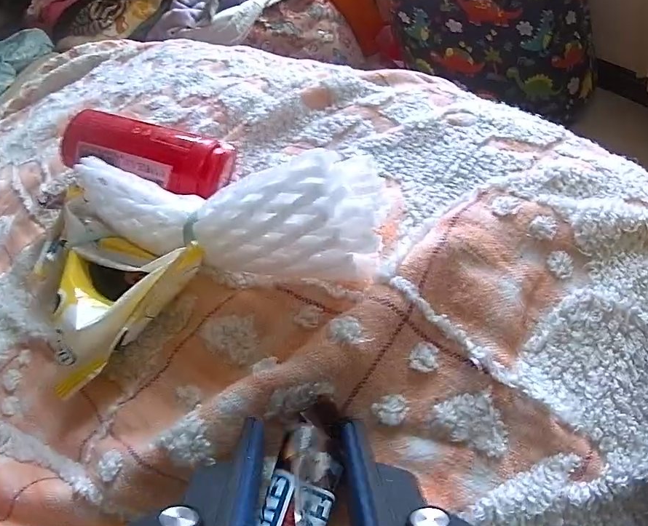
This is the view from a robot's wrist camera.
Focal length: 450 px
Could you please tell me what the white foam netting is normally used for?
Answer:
It is normally used to cushion fruit or other fragile items.
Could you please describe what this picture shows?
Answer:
A gripper holds a small wrapped item above a fluffy, patterned cover on which a few other objects are lying.
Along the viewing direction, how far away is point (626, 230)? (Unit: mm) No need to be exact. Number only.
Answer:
146
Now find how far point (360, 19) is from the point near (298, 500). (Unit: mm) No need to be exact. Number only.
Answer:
1506
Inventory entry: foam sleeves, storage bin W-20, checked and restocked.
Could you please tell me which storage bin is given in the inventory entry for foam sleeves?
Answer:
The storage bin given is W-20.
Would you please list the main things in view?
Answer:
Red cylinder, white foam netting, yellow wrapper, wrapped item in a gripper, patterned cover, dinosaur-print fabric item.
